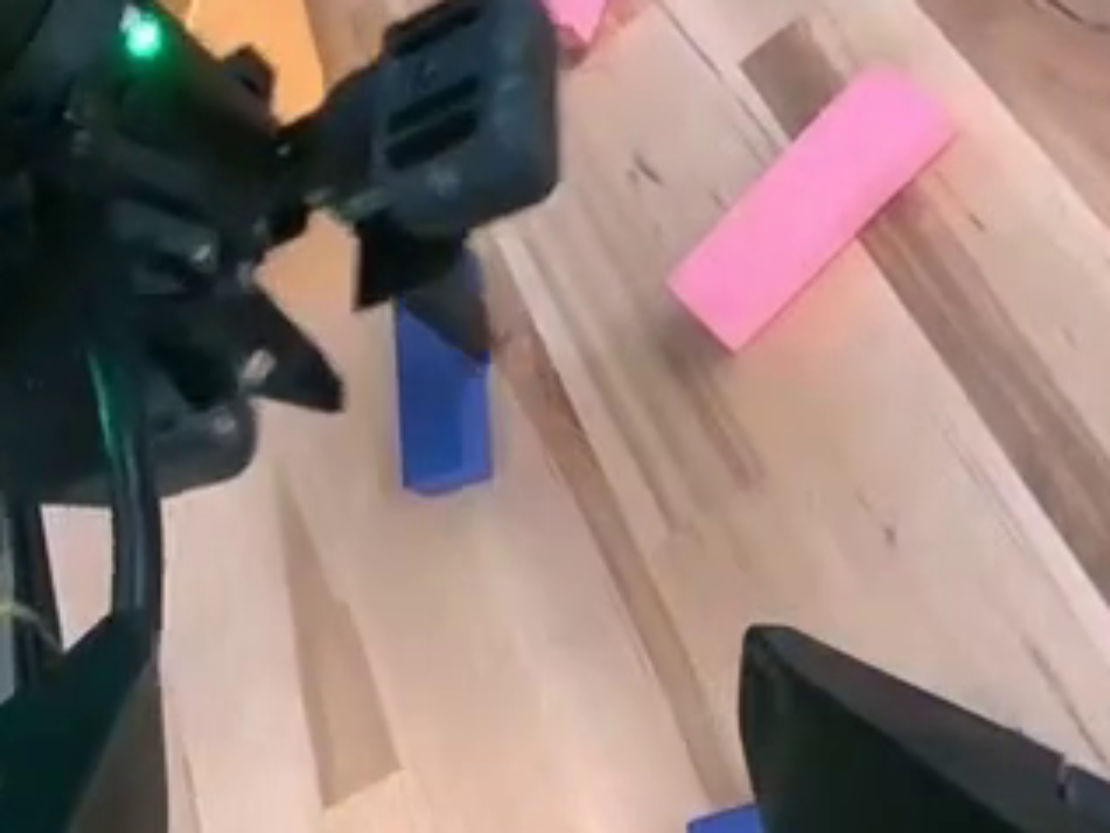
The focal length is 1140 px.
If my eyes are on the blue rectangular block @ [442, 376] and I'm where the camera is, should I glance right or left to spot the pink block @ [877, 138]? Right
Quick one: tapping the blue rectangular block @ [442, 376] to move it farther from the pink block @ [877, 138]. left or right side, as seen in the image? Right
